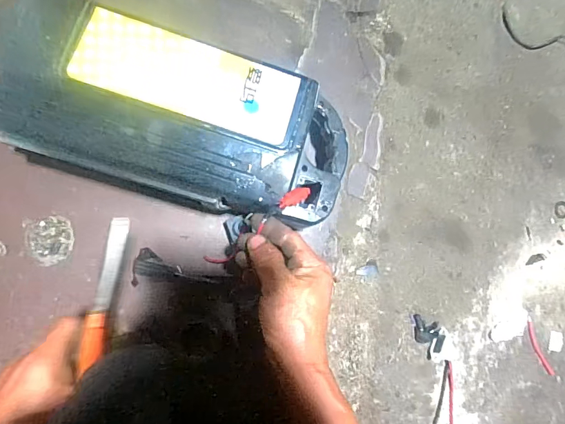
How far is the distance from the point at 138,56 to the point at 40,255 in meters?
0.260

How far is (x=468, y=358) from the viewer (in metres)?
0.557

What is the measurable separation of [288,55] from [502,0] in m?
0.405

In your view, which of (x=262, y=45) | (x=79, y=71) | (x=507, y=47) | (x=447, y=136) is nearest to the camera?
(x=79, y=71)

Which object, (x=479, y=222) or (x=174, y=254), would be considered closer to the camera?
(x=174, y=254)

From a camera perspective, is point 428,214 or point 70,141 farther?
point 428,214

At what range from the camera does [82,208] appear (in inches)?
18.56

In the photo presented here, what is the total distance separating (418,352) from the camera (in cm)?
53.2

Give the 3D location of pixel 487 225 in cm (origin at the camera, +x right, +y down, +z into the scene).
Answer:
(32.1, 2.1, 59.3)

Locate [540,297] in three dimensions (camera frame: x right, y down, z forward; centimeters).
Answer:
(42.3, 14.1, 61.5)

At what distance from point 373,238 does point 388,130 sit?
0.499ft

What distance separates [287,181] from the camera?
40.1 centimetres

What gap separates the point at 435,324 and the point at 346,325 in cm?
13.4

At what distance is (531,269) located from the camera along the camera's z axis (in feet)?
2.025

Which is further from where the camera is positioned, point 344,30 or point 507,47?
point 507,47

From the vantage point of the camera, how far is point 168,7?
19.40 inches

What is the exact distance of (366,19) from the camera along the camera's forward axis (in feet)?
1.761

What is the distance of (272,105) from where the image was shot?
40.8 centimetres

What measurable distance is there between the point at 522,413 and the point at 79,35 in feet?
2.537

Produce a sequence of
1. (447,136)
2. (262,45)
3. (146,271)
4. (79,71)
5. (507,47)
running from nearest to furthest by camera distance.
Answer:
(79,71), (146,271), (262,45), (447,136), (507,47)

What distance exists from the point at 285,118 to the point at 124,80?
16.0cm

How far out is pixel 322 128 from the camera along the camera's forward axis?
45.1 cm

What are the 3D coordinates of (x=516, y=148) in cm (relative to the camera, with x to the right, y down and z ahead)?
(38.5, -10.3, 62.0)
